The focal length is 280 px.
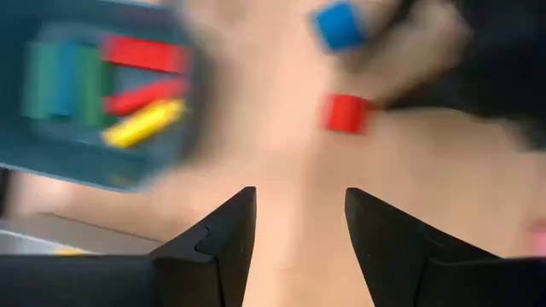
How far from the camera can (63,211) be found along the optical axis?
0.283 m

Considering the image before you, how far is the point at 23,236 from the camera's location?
22.7 cm

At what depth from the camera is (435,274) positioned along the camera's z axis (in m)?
0.054

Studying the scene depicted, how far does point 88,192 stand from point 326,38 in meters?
0.273

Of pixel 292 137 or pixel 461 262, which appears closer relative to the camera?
pixel 461 262

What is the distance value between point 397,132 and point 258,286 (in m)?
0.192

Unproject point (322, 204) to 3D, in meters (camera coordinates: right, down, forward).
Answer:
(0.043, 0.043, 0.251)

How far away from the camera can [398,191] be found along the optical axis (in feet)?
0.796

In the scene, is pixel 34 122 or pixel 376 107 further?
pixel 34 122

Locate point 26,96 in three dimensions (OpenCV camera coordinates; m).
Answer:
(-0.252, -0.060, 0.276)

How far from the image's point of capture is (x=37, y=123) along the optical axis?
0.910 ft

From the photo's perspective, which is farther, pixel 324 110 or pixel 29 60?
pixel 29 60

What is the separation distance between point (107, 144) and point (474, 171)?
0.338 meters

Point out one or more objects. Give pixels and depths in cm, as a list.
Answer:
- teal tray (95,95): 25.7 cm

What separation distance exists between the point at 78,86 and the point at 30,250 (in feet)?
0.591

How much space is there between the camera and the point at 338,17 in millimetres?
223

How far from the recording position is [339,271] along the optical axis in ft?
0.827

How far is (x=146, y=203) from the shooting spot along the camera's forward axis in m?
0.272
